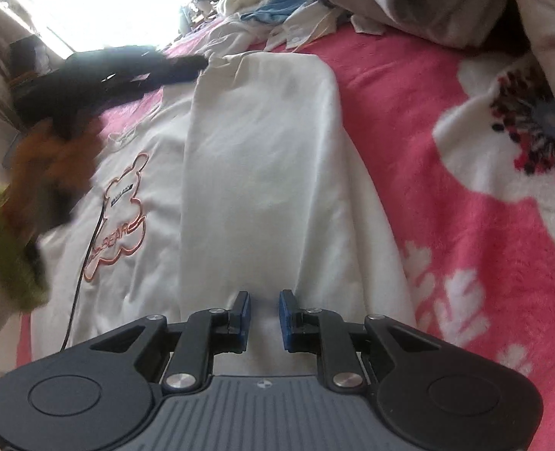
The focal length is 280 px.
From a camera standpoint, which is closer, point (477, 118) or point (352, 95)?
point (477, 118)

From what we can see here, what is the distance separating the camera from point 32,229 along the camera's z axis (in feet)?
0.601

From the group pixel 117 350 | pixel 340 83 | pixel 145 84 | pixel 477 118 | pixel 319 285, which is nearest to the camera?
pixel 117 350

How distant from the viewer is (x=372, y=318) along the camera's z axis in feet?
0.287

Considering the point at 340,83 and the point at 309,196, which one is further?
the point at 340,83

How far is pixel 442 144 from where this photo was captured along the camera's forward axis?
0.166 metres

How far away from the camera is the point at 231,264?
0.171 meters

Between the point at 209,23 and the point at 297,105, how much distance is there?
577 mm

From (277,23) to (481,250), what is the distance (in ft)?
1.374

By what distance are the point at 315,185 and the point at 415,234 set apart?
6.6cm

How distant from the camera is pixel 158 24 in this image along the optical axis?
7.080ft

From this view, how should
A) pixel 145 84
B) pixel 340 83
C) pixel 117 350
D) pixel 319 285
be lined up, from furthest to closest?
pixel 340 83 → pixel 145 84 → pixel 319 285 → pixel 117 350

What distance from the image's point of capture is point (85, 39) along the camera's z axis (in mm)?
1792

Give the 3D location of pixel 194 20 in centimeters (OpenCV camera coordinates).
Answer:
(-62.6, -160.7, 173.6)

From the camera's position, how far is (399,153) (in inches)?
7.10

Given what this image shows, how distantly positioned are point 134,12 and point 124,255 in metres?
3.082

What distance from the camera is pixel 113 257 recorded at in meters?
0.286

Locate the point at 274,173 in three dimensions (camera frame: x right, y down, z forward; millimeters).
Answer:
(-2, -37, 203)

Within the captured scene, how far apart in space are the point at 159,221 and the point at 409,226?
221 millimetres

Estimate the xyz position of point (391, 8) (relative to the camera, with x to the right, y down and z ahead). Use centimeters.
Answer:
(9.3, -17.3, 16.6)

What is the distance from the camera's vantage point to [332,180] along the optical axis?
0.560 ft

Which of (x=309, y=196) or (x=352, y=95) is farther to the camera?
(x=352, y=95)

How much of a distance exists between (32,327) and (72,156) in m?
0.392
